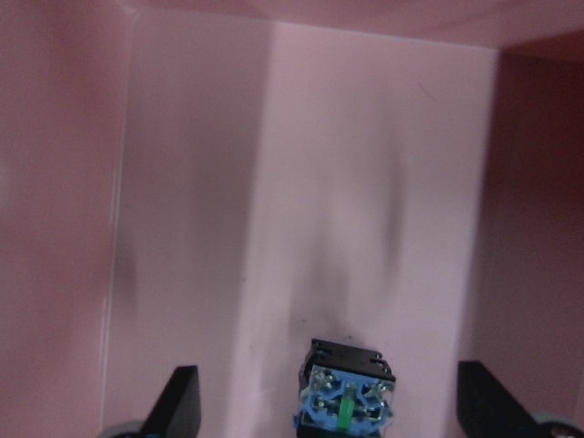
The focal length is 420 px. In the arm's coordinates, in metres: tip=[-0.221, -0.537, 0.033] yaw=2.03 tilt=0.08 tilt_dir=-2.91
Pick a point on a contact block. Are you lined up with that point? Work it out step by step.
Contact block: pixel (347, 397)
Where the gripper would land: (324, 369)
Offset right in the picture ≈ 0.008 m
Offset up in the picture ≈ -0.011 m
Picture right, in the arm's axes = (cos(yaw), sin(yaw)) = (cos(2.03), sin(2.03)) = (-0.443, 0.896)
Picture up, in the arm's axes = (-sin(yaw), cos(yaw)) = (-0.896, -0.443)
Move = offset right × picture right + offset up × picture up = 0.008 × (-0.443, 0.896) + (-0.011) × (-0.896, -0.443) = (0.006, 0.012) m
Target = tip + move = (-0.221, -0.537) + (0.006, 0.012) = (-0.215, -0.525) m
Distance to move = √(0.006² + 0.012²) = 0.013 m
Lined up (within 0.02 m)? 0.013 < 0.02, so yes
